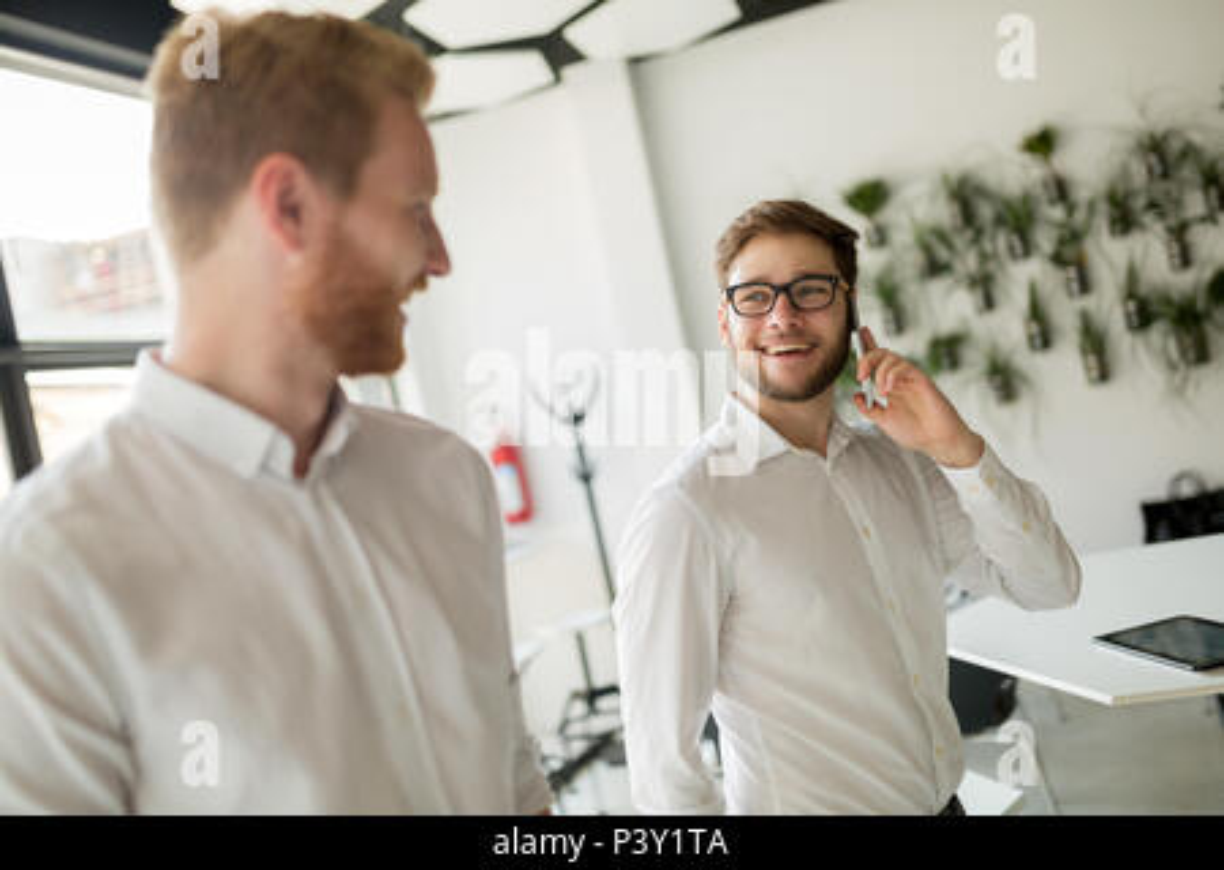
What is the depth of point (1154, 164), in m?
4.117
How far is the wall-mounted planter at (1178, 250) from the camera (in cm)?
415.6
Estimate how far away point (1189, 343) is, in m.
4.172
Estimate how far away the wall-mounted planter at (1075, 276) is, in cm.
430.5
